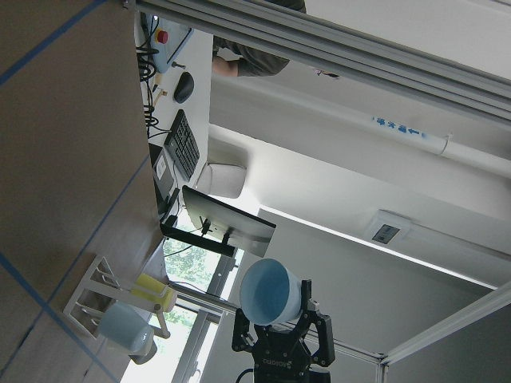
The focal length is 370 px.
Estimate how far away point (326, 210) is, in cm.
288.0
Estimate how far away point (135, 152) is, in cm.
81.3
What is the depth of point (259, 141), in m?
2.516
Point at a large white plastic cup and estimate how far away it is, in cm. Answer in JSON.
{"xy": [270, 293], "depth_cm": 54.1}
